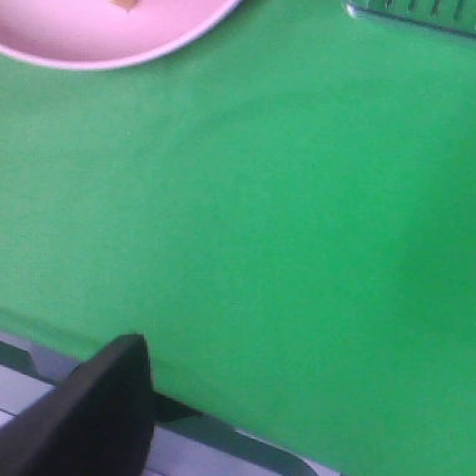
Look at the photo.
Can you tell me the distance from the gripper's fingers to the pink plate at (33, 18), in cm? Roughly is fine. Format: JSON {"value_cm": 27}
